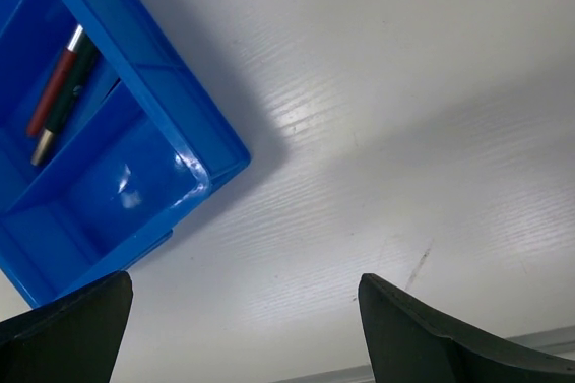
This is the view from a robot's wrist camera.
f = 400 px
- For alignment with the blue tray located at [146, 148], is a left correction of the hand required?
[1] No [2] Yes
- 2
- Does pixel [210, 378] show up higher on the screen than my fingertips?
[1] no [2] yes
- 1
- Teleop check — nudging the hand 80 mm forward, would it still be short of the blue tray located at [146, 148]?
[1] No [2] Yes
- 2
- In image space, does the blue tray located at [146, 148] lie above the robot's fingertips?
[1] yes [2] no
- 1
